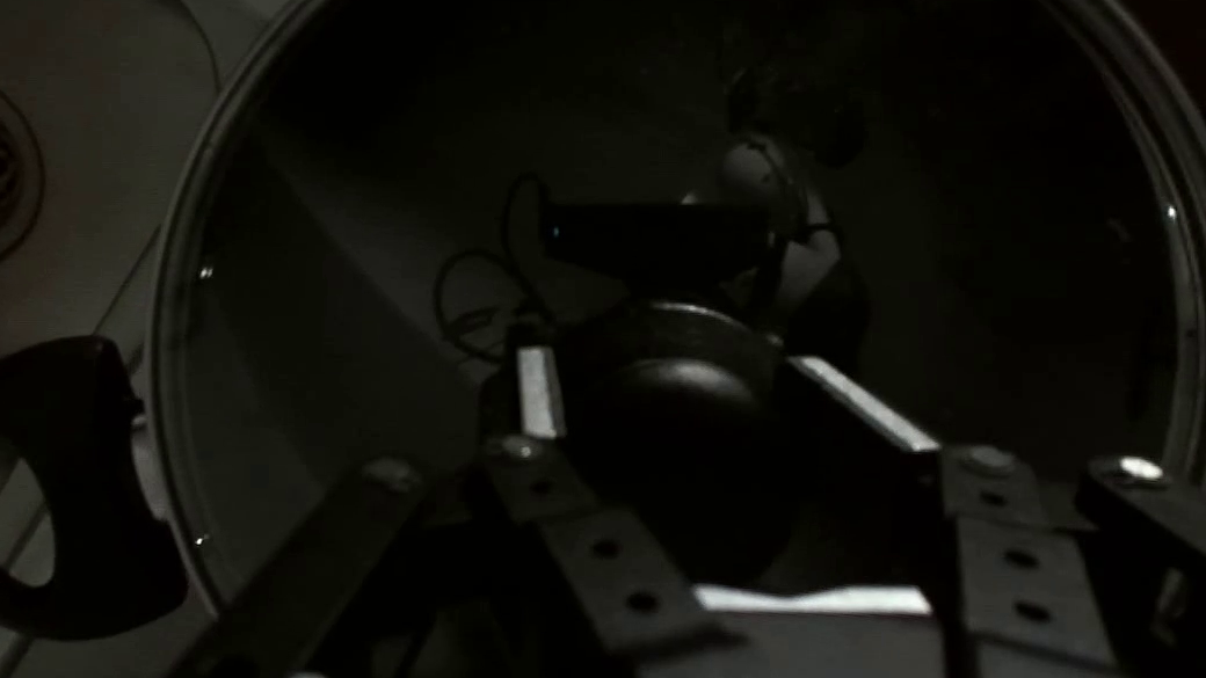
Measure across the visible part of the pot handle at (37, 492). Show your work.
Real size: about 8.0 cm
Edges: (2, 359), (76, 638)
Apparent size = sqrt((76 - 2)^2 + (638 - 359)^2) = 289 px
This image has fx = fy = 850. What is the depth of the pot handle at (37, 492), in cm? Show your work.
Distance = focal length * real size / apparent size = 850 * 8.0 / 289 = 23.5 cm
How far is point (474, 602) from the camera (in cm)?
12.2
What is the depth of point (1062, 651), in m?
0.079
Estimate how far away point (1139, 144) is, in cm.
19.2
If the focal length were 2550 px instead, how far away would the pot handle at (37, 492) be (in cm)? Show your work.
Distance = focal length * real size / apparent size = 2550 * 8.0 / 289 = 70.6 cm
